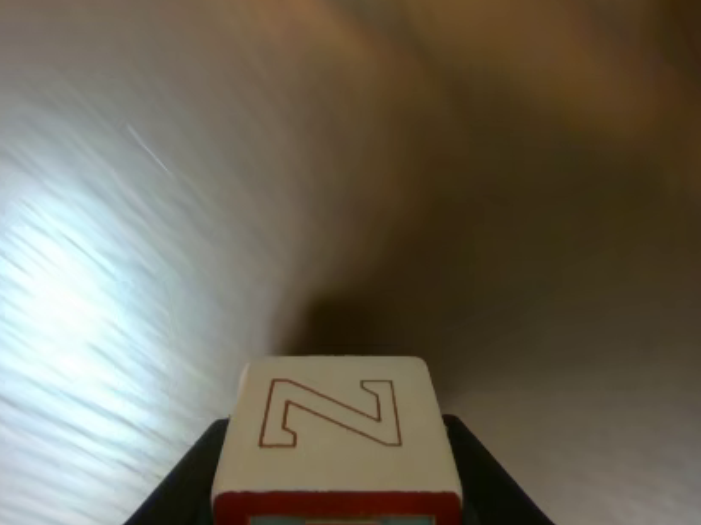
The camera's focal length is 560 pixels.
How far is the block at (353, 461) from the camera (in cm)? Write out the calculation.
Physical span ~ 3.0 cm
Edges: (220, 461), (452, 461)
Apparent span = 452 - 220 = 232 px
Distance from the camera = focal length * physical span / apparent span = 560 * 3.0 / 232 = 7.2 cm
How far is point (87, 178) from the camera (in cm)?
9.9
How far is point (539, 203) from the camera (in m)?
0.10
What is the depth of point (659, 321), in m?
0.11
